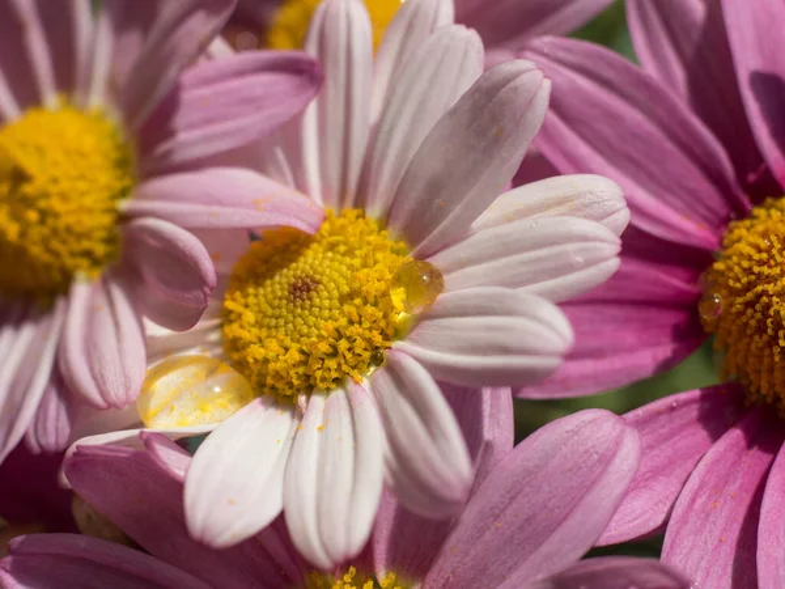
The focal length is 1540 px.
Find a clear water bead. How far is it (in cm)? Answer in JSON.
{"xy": [191, 393], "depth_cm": 11.4}
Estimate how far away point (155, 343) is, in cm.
11.7
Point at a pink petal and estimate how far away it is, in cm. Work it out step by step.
Pixel: (645, 124)
Endpoints: (533, 43), (724, 227)
Apparent span = √((724 − 533)² + (227 − 43)²) = 265 px
Real span ≈ 2.0 cm
Depth = focal length × real span / apparent span = 1540 × 2.0 / 265 = 11.6 cm
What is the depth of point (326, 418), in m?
0.11
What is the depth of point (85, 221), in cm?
11.8
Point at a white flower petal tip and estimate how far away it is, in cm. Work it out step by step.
Pixel: (489, 338)
Endpoints: (393, 344), (572, 335)
Apparent span = √((572 − 393)² + (344 − 335)²) = 179 px
Real span ≈ 1.2 cm
Depth = focal length × real span / apparent span = 1540 × 1.2 / 179 = 10.3 cm
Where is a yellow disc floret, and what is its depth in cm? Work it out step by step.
Pixel: (313, 305)
Endpoints: (242, 373), (387, 234)
Apparent span = √((387 − 242)² + (373 − 234)²) = 201 px
Real span ≈ 1.5 cm
Depth = focal length × real span / apparent span = 1540 × 1.5 / 201 = 11.5 cm
